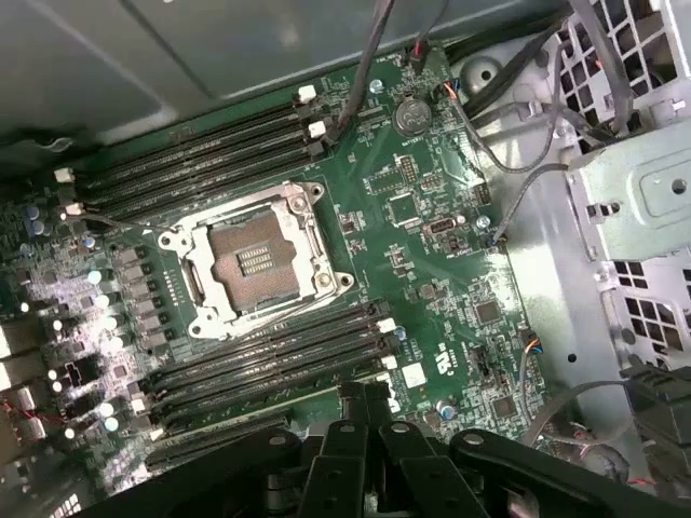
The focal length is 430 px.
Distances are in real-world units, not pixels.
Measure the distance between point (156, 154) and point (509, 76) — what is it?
0.220m

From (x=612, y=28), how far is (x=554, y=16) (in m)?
0.064

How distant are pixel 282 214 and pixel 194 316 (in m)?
0.082

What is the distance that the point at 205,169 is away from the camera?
0.248m

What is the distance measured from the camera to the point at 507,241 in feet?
0.849

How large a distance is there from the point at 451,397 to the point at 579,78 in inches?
7.87

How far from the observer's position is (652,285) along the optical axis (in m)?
0.231

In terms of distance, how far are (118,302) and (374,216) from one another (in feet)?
0.534

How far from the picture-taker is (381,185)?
0.252m

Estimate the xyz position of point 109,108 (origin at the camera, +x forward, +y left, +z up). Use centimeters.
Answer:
(21.7, 12.1, 8.0)

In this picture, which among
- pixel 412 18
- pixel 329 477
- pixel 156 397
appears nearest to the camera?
pixel 329 477

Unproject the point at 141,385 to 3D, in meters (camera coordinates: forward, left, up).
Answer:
(0.242, 0.116, -0.070)

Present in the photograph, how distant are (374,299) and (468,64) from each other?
0.519 ft

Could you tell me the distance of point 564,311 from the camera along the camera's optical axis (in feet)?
0.874

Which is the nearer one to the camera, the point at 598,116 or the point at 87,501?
the point at 598,116

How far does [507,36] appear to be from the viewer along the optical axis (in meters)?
0.262

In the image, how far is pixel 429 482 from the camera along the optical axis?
80mm

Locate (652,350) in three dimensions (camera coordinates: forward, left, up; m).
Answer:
(0.246, -0.181, -0.050)

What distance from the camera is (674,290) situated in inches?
8.53

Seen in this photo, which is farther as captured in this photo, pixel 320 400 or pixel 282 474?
pixel 320 400

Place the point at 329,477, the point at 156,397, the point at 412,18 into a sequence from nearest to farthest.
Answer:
1. the point at 329,477
2. the point at 412,18
3. the point at 156,397

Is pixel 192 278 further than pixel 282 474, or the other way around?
pixel 192 278

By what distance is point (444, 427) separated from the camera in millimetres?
257
